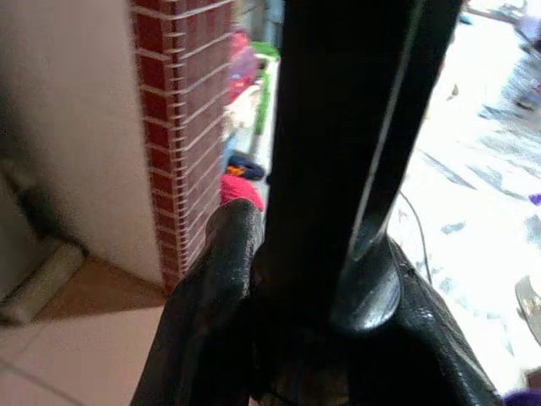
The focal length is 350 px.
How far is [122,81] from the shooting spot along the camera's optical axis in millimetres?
525

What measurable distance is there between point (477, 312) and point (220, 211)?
1.14m

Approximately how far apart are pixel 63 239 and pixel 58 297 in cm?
16.9

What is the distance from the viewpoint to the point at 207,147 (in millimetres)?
666

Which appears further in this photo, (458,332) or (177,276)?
(177,276)

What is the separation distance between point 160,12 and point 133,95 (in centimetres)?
14.8

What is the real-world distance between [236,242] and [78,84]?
0.63 meters

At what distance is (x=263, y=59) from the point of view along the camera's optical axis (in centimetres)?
102.0

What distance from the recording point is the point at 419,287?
71mm

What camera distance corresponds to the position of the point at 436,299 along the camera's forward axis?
2.72 inches

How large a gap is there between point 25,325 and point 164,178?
552 mm

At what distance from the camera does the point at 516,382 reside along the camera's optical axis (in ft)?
2.86

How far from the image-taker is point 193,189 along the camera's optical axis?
2.205ft

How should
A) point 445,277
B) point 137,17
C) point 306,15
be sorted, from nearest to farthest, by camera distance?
point 306,15 < point 137,17 < point 445,277

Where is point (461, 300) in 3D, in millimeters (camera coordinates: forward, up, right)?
(1020, -301, 561)

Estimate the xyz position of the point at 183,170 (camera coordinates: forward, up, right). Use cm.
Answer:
(60.1, 5.2, -15.7)

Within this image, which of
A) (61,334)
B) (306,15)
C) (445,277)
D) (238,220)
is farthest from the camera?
(445,277)

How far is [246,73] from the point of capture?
0.89 metres

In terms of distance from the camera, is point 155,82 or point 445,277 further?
point 445,277

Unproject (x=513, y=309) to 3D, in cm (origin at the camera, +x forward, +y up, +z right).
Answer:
(102.5, -33.1, 72.1)

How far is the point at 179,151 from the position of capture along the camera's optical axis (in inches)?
22.39

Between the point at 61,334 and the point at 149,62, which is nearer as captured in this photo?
the point at 149,62

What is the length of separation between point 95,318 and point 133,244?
209mm
